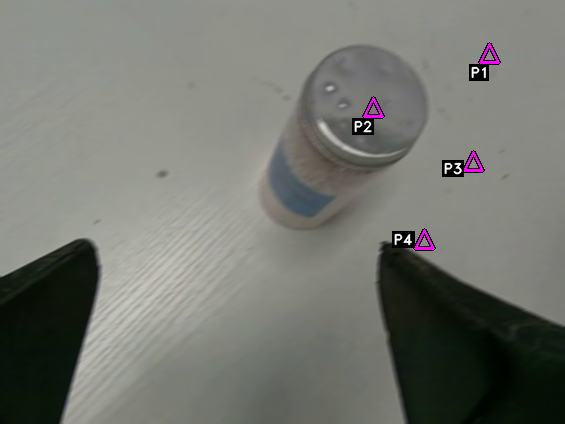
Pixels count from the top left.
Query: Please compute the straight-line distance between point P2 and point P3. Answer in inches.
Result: 8.2
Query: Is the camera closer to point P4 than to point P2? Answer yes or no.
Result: No.
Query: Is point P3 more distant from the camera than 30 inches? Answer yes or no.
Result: No.
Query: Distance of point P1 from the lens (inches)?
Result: 17.1
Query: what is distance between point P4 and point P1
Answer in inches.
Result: 7.1
